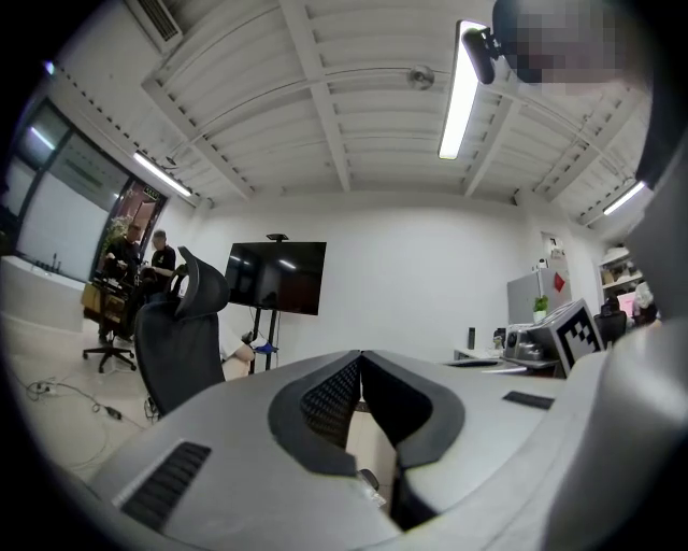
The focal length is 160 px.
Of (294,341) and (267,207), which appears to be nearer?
(294,341)

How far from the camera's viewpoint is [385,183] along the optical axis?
204.6 cm

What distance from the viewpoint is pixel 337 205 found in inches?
80.65

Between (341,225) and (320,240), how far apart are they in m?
0.31

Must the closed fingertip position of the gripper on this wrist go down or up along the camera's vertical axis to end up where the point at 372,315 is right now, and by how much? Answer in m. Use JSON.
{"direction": "down", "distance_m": 0.407}

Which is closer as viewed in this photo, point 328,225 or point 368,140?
point 368,140

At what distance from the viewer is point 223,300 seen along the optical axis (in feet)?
1.53

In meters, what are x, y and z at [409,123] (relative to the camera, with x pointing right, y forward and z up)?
(0.545, 1.225, 1.455)

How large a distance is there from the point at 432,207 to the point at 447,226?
1.040ft

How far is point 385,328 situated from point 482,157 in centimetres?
212.8

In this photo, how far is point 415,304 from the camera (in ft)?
5.13

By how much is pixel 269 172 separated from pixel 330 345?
2446 millimetres

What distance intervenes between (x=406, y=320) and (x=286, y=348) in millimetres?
1326

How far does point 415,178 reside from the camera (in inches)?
75.48

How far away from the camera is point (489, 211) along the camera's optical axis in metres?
1.72

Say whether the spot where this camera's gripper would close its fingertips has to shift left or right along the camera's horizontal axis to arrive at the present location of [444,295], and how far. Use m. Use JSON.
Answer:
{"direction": "right", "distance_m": 0.930}

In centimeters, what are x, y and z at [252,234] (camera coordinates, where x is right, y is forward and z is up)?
(-150.1, 213.8, 53.8)

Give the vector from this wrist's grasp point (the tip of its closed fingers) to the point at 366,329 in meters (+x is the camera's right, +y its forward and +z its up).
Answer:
(0.116, 1.457, -0.544)

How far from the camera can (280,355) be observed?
1600 millimetres

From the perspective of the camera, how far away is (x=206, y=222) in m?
2.47

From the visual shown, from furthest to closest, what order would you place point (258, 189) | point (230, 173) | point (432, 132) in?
1. point (258, 189)
2. point (230, 173)
3. point (432, 132)

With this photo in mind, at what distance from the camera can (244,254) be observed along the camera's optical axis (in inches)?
61.62

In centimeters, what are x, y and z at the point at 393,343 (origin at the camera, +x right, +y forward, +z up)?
(39.5, 148.8, -72.2)

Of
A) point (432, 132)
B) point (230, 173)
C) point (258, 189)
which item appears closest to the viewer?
point (432, 132)

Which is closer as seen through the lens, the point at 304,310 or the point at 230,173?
the point at 304,310

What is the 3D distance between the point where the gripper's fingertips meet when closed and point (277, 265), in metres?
1.56

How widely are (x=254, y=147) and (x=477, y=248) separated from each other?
2983 millimetres
